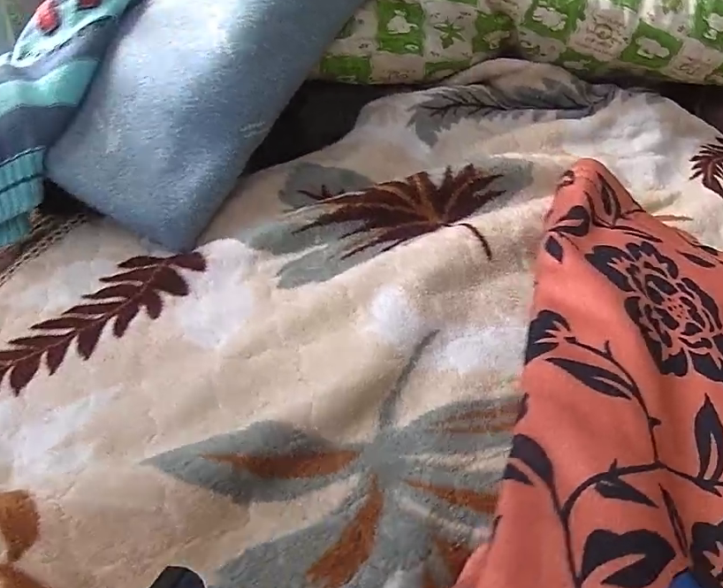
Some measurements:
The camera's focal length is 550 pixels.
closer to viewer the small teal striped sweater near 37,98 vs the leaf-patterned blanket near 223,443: The leaf-patterned blanket
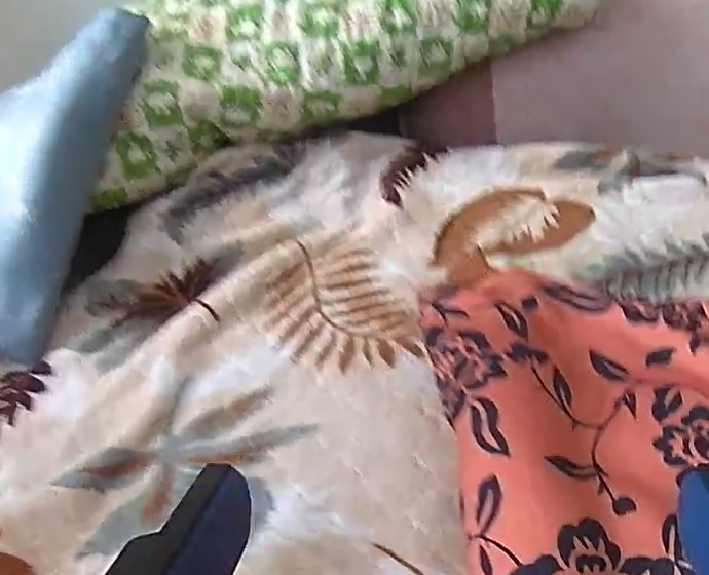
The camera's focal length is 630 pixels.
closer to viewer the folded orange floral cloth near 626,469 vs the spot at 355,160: The folded orange floral cloth near 626,469
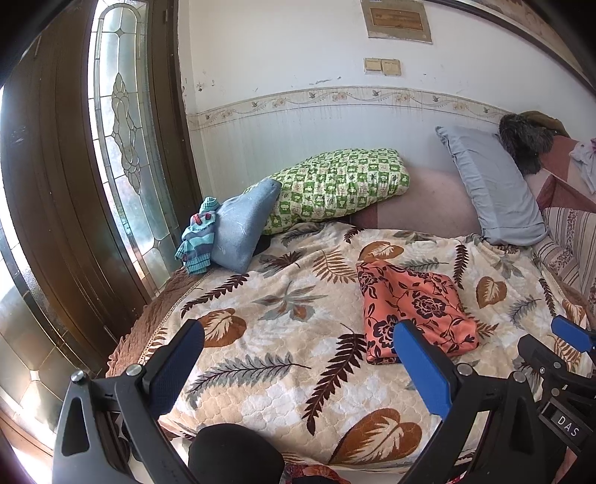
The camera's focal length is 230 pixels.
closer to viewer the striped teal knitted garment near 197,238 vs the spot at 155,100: The striped teal knitted garment near 197,238
